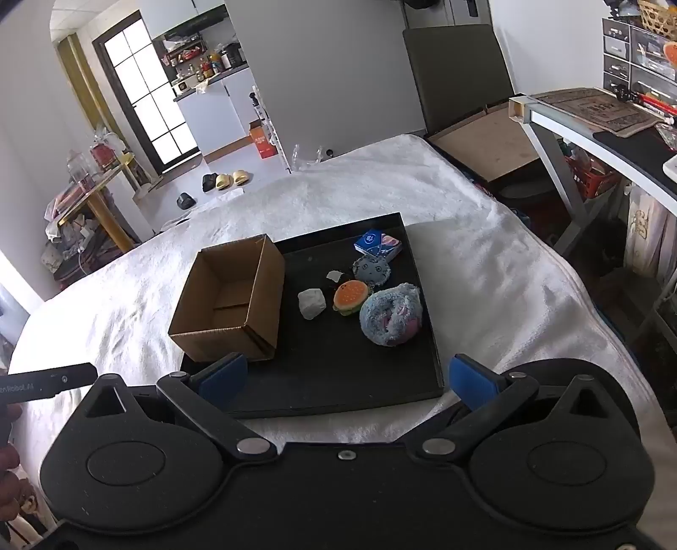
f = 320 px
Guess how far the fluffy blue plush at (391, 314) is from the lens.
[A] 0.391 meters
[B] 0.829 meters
[A]

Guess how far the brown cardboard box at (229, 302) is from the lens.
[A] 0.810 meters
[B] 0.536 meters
[B]

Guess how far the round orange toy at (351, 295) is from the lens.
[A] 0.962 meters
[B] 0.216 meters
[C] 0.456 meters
[C]

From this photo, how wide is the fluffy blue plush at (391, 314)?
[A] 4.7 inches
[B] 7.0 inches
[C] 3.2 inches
[C]

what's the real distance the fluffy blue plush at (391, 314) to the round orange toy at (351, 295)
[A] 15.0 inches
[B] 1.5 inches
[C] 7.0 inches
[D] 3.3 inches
[D]

